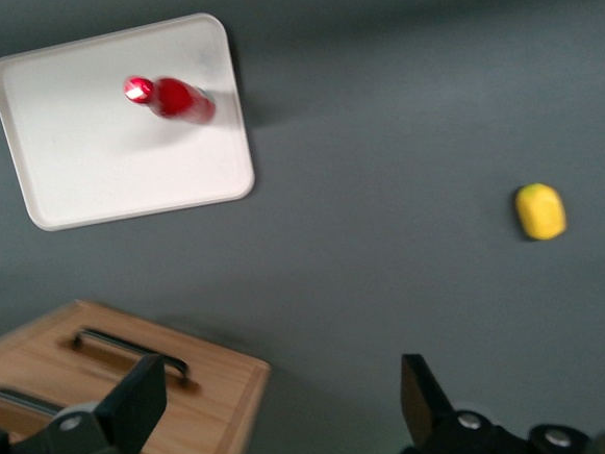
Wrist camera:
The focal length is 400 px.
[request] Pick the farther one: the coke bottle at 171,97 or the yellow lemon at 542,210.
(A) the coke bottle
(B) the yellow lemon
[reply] (B)
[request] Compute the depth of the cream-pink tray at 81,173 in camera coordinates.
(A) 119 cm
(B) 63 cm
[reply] (B)
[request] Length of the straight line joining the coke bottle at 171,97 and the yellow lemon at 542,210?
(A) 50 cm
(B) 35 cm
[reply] (A)
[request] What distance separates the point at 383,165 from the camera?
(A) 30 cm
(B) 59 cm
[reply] (B)
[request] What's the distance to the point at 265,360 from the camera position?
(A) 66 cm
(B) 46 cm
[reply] (A)
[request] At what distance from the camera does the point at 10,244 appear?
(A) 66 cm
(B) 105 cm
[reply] (A)
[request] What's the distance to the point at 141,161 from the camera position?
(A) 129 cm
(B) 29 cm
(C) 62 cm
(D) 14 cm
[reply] (C)
